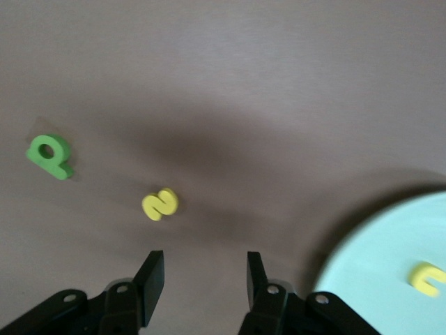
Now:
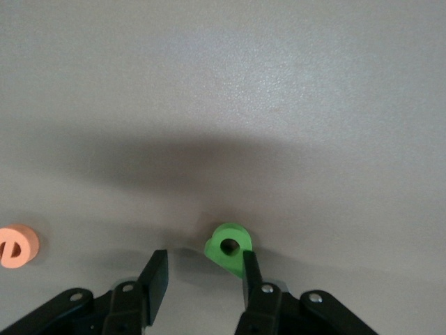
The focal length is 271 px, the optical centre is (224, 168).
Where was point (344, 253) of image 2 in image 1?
[150, 171]
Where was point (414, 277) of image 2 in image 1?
[204, 200]
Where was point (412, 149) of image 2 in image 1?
[209, 94]
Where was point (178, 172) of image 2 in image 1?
[17, 78]
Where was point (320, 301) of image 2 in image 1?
on the gripper
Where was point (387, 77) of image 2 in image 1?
[192, 30]
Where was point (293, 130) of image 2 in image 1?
[114, 60]
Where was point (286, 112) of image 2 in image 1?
[109, 43]
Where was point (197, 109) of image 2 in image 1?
[35, 27]
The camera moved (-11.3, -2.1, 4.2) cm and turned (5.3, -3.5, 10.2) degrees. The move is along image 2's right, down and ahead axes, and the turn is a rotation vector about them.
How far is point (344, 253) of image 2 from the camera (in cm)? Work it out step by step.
Same point in image 1: (150, 171)
Lens distortion: small
Corrected for the turn = (150, 171) rotated by (-5.3, 3.5, -10.2) degrees = (171, 207)
Parallax in x = 171 - 344 = -173 px
Pixels from centre = 171 - 224 = -53 px
Depth = (focal length * move right - pixels from centre * move ahead) / parallax = (271 * (-11.3) - (-53) * 4.2) / (-173) = (-3062.3 - (-222.6)) / (-173) = -2839.7 / (-173) = 16.4 cm
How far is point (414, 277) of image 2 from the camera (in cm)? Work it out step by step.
Same point in image 1: (204, 200)
Lens distortion: small
Corrected for the turn = (204, 200) rotated by (-5.3, 3.5, -10.2) degrees = (229, 227)
Parallax in x = 229 - 414 = -185 px
Pixels from centre = 229 - 224 = 5 px
Depth = (focal length * move right - pixels from centre * move ahead) / parallax = (271 * (-11.3) - 5 * 4.2) / (-185) = (-3062.3 - 21) / (-185) = -3083.3 / (-185) = 16.7 cm
